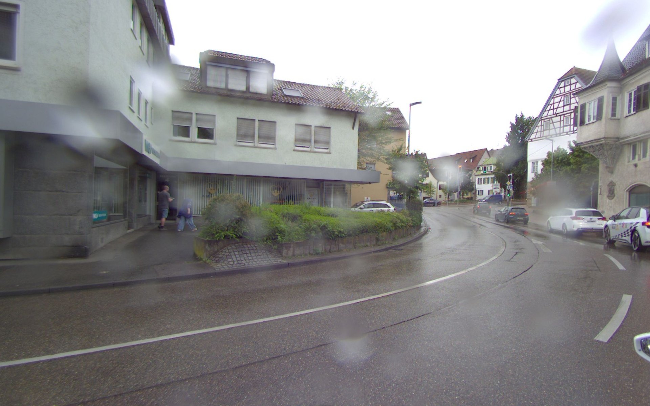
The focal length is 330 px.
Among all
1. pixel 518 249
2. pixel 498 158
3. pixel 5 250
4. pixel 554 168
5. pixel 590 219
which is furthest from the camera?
pixel 498 158

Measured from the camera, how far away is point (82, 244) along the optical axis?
832cm

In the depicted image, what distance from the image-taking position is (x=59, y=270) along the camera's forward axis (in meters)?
7.08

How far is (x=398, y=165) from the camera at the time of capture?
18.5 meters

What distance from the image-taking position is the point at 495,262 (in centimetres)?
895

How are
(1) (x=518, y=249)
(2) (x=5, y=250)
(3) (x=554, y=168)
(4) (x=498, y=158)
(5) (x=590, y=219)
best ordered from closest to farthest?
1. (2) (x=5, y=250)
2. (1) (x=518, y=249)
3. (5) (x=590, y=219)
4. (3) (x=554, y=168)
5. (4) (x=498, y=158)

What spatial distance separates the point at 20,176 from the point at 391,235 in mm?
12381

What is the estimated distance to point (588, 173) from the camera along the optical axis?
106 feet

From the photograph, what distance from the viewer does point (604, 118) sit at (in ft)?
70.6

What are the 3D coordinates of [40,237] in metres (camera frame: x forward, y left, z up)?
(8.14, 7.02, -0.75)

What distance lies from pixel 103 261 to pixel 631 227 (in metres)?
16.0

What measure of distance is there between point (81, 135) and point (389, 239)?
1105 centimetres

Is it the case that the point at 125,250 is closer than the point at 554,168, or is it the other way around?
the point at 125,250

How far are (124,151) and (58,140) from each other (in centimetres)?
264

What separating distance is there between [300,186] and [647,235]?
1529 centimetres

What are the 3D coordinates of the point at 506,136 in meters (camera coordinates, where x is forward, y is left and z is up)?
(74.34, -40.04, 14.68)

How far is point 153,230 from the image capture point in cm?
1338

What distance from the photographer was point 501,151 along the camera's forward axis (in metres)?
74.2

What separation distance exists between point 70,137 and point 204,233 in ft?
12.8

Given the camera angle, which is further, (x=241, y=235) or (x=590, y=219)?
(x=590, y=219)

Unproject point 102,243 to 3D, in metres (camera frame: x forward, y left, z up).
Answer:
(9.82, 6.64, -1.07)

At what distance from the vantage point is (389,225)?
14632mm
